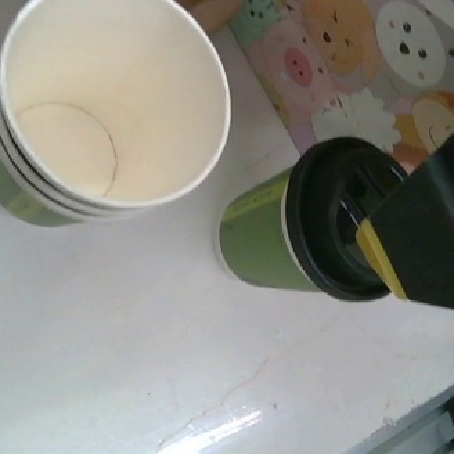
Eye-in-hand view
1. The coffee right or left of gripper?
Right
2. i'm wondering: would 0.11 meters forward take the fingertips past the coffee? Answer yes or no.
No
